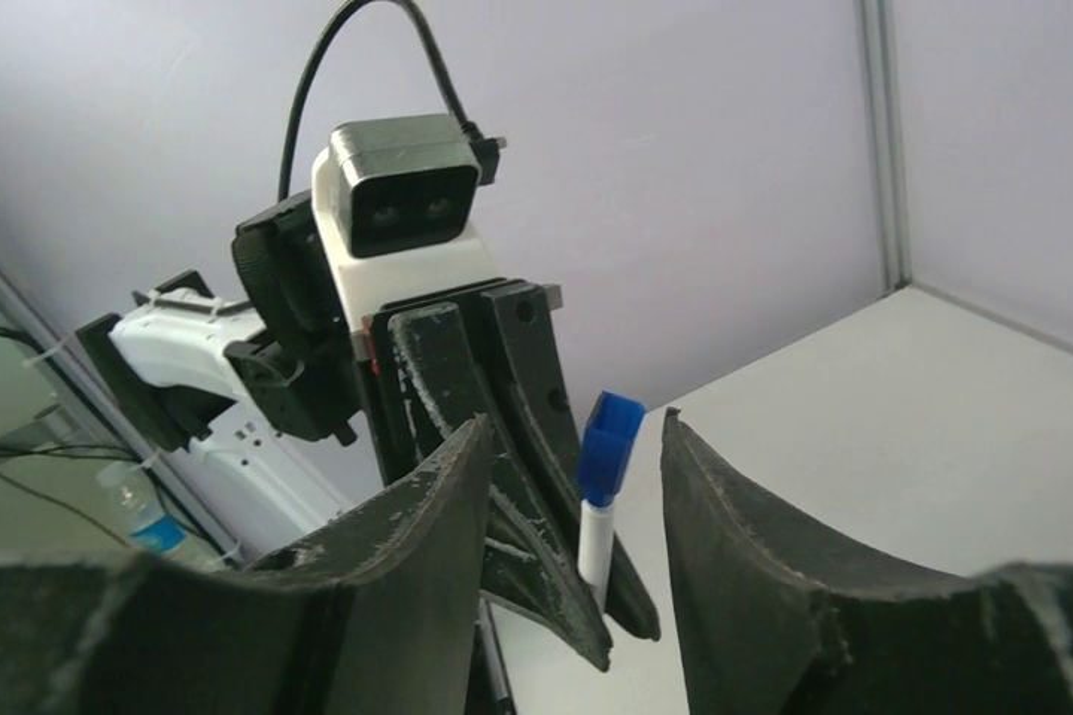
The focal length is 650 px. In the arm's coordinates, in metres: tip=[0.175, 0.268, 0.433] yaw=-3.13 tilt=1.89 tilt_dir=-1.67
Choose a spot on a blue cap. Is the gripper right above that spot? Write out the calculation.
Blue cap: at (616, 417)
Spot straight below the gripper: (588, 456)
Gap right in the image ≈ 0.009 m
Gap up in the image ≈ 0.006 m
Image right, in the arm's axes = (cos(yaw), sin(yaw)) = (cos(-3.13), sin(-3.13)) = (-1.000, -0.012)
Image up, in the arm's axes = (-sin(yaw), cos(yaw)) = (0.012, -1.000)
Move = gap right × image right + gap up × image up = 0.009 × (-1.000, -0.012) + 0.006 × (0.012, -1.000) = (-0.009, -0.006) m
Goal = tip + move = (0.175, 0.268) + (-0.009, -0.006) = (0.166, 0.262) m
Length of the move = √((-0.009)² + (-0.006)²) = 0.011 m
Lined up (within 0.02 m)? 0.011 < 0.02, so yes
